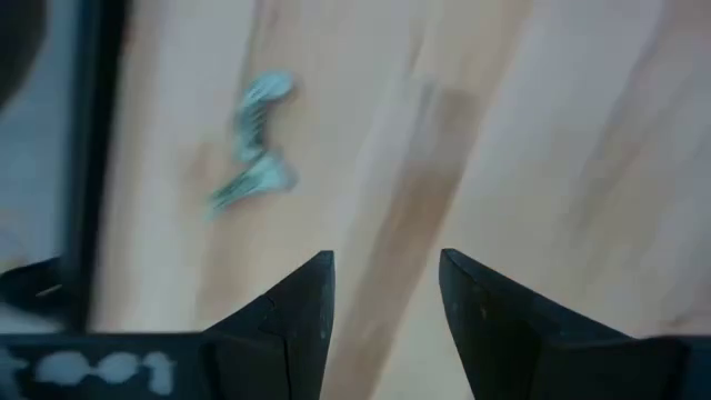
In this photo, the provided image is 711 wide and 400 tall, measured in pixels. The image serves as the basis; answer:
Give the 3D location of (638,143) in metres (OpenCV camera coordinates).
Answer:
(0.107, -0.023, 0.136)

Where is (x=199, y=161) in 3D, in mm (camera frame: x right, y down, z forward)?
(-97, -26, 219)

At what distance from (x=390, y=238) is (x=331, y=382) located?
3.74 inches

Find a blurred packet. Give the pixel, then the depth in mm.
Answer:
(254, 145), 198 mm

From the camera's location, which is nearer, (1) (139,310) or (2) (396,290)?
(2) (396,290)

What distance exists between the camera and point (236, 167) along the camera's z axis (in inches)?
8.24

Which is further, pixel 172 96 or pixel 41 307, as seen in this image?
pixel 41 307

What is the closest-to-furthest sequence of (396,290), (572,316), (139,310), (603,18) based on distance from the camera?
1. (572,316)
2. (603,18)
3. (396,290)
4. (139,310)

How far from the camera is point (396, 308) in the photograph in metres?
0.184

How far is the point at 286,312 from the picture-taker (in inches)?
2.64

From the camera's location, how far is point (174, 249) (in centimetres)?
23.8

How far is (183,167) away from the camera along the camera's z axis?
8.84 inches

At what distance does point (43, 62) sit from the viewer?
0.238 meters

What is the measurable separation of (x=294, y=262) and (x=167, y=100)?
129 millimetres

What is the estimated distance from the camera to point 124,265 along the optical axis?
261 mm

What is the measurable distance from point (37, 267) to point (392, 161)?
0.981 feet

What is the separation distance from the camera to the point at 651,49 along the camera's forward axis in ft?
0.429
